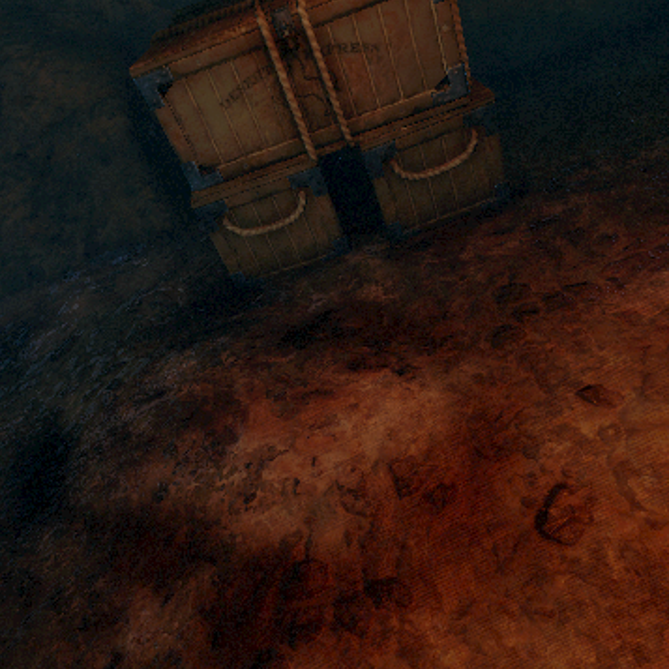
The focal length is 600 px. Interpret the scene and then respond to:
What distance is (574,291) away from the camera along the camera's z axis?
3.52m

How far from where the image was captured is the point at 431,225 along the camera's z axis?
466cm

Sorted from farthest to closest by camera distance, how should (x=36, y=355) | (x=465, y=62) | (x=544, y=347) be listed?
(x=36, y=355)
(x=465, y=62)
(x=544, y=347)

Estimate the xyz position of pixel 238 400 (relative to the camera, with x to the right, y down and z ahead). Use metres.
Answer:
(-0.55, 0.41, 3.57)

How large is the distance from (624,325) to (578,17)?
195 inches

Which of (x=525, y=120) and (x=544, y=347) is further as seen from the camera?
(x=525, y=120)

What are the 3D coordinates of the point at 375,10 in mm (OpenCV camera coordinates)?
(271, -1969, 3864)

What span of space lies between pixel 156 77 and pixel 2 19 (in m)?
4.32

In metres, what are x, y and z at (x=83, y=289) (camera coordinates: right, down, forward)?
(-2.42, -0.40, 6.05)

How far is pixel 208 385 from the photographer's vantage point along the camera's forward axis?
3.80m

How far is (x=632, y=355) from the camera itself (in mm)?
2940

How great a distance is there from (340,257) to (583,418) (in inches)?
99.7

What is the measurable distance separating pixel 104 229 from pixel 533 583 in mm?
5769

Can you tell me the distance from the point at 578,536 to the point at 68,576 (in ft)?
8.44

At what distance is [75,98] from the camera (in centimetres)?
673

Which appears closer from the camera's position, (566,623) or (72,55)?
(566,623)

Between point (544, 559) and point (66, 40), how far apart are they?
731 centimetres

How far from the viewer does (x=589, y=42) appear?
21.9 ft

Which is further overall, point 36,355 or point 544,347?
point 36,355

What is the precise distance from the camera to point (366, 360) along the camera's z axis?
3522mm

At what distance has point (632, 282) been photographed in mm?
3385

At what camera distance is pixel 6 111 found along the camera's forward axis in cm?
693

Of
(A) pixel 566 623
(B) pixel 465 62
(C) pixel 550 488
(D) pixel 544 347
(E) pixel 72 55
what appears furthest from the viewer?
(E) pixel 72 55
